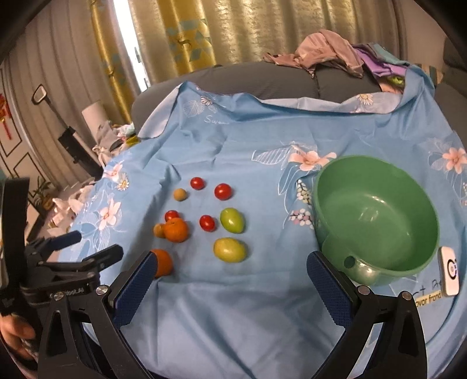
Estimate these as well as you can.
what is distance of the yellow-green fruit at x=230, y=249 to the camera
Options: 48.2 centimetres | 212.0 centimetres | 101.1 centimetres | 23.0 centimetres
23.0 centimetres
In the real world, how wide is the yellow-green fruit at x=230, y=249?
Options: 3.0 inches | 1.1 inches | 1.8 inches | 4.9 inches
1.8 inches
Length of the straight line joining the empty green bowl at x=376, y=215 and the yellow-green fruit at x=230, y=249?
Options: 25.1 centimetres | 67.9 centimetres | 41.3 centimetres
25.1 centimetres
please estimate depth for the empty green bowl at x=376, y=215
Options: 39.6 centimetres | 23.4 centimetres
23.4 centimetres
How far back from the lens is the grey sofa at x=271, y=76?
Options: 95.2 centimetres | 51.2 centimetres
51.2 centimetres
